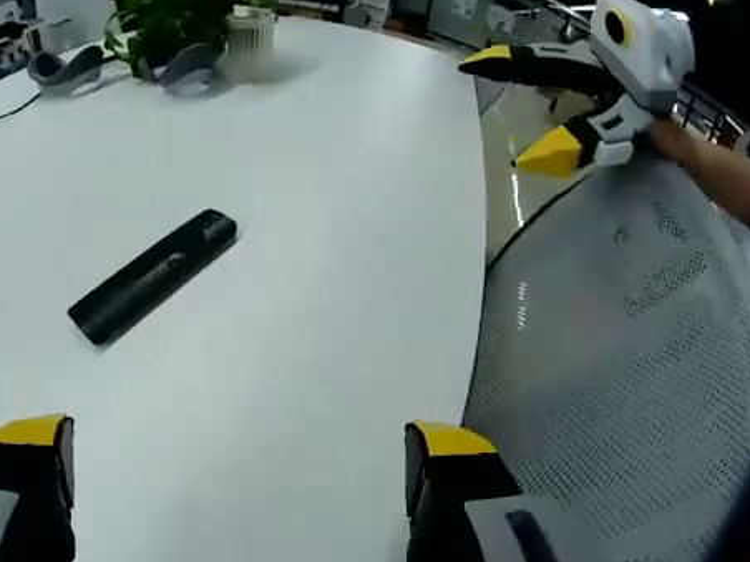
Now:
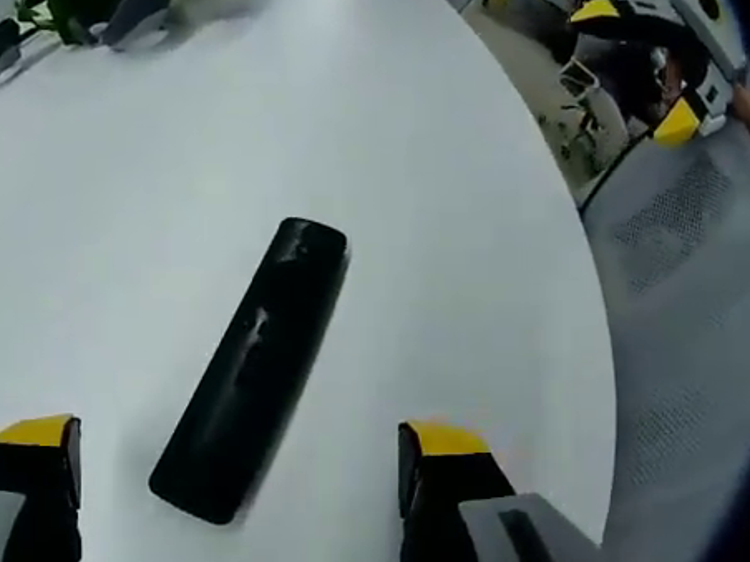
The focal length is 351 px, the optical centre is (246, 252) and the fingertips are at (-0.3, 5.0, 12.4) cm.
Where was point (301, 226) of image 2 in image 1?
[215, 216]
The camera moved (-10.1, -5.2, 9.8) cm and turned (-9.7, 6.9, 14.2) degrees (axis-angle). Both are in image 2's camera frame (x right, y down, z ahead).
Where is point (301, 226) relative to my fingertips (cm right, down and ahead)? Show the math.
Match in image 1: (215, 216)
Lens distortion: small
Corrected for the turn = (215, 216) rotated by (9.7, -6.9, -14.2) degrees = (154, 168)
Shift in x = 154 - 301 = -147 px
Pixels from centre = 154 - 246 = -92 px
Depth = (focal length × move right - pixels from centre × move ahead) / shift = (351 × (-10.1) - (-92) × 9.8) / (-147) = (-3545.1 - (-901.6)) / (-147) = -2643.5 / (-147) = 18.0 cm
Right of the camera = (x - centre x) × depth / focal length = (301 - 246) × 18.0 / 351 = 2.8 cm
Down from the camera = (y - centre y) × depth / focal length = (226 - 252) × 18.0 / 351 = -1.3 cm
From the fingertips = (right, down, depth) - fingertips = (2.8, -1.3, 18.0) - (-0.3, 5.0, 12.4) = (3.1, -6.3, 5.6) cm
Between the fingers? no
